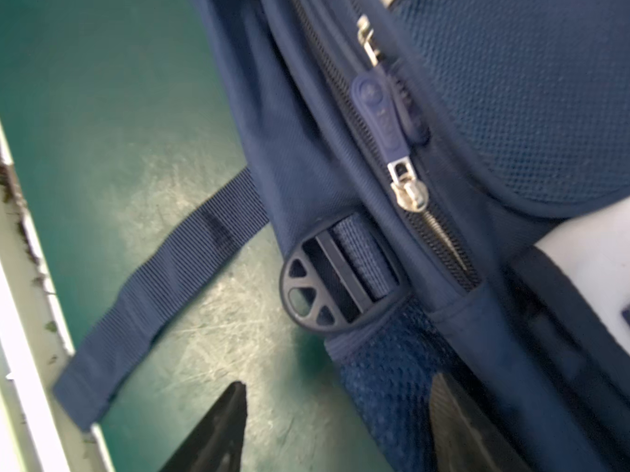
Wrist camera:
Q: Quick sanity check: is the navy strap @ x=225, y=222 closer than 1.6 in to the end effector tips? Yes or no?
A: No.
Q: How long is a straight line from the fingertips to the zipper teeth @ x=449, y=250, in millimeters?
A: I estimate 56 mm.
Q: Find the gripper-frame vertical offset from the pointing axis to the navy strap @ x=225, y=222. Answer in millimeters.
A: The up/down offset of the navy strap @ x=225, y=222 from the tool axis, in the gripper's own frame, is 33 mm up.
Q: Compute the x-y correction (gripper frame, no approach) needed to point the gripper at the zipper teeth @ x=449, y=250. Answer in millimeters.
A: It's 32 mm to the right and 41 mm up in the gripper's frame.
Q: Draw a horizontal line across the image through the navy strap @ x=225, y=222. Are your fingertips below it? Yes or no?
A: Yes.
